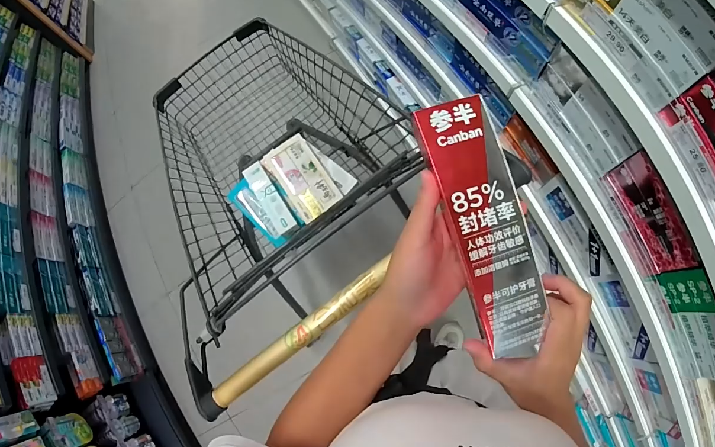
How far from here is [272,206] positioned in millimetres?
923

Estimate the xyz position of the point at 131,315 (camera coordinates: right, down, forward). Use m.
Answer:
(-1.081, 0.381, 1.436)

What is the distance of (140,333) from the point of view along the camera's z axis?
4.687 ft

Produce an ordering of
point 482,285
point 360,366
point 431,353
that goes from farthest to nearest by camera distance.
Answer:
point 431,353
point 360,366
point 482,285

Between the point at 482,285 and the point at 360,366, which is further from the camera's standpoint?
the point at 360,366

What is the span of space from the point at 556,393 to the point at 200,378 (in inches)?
17.00

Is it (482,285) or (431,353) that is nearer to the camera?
(482,285)

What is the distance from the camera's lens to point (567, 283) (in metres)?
0.254

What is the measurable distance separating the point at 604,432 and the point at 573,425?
101.9 cm

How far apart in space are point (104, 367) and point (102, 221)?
808 millimetres

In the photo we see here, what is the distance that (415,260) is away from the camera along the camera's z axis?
270mm

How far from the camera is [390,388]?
0.308 m

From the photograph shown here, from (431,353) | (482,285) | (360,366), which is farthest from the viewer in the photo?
(431,353)

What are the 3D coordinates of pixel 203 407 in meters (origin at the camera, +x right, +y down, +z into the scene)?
(-0.200, 0.219, 0.383)

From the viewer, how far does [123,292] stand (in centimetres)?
145.4

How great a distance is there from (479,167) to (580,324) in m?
0.147

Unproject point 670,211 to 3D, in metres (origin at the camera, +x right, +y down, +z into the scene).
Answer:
(0.447, -0.039, 0.384)

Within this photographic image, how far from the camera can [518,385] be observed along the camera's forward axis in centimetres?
25.4

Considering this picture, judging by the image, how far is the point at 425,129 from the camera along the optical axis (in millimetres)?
260

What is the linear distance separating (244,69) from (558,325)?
1.054 m

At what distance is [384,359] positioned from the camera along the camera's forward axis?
0.296 metres

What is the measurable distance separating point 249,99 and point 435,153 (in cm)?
97.0
